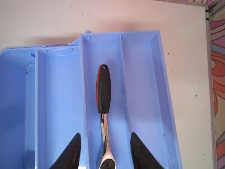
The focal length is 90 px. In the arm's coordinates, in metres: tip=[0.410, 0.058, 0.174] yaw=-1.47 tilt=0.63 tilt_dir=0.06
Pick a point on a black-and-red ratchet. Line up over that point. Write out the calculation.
Black-and-red ratchet: at (103, 89)
Where the gripper would land: (102, 127)
Offset right in the picture ≈ 0.003 m
Offset up in the picture ≈ 0.050 m
Picture right, in the arm's axes = (cos(yaw), sin(yaw)) = (cos(-1.47), sin(-1.47)) = (0.101, -0.995)
Picture up, in the arm's axes = (-sin(yaw), cos(yaw)) = (0.995, 0.101)
Move = offset right × picture right + offset up × picture up = 0.003 × (0.101, -0.995) + 0.050 × (0.995, 0.101) = (0.050, 0.002) m
New position = tip + move = (0.410, 0.058) + (0.050, 0.002) = (0.460, 0.060) m
Distance to move = √(0.050² + 0.002²) = 0.050 m
Lined up before the move (within 0.02 m)? 0.050 ≥ 0.02, so no
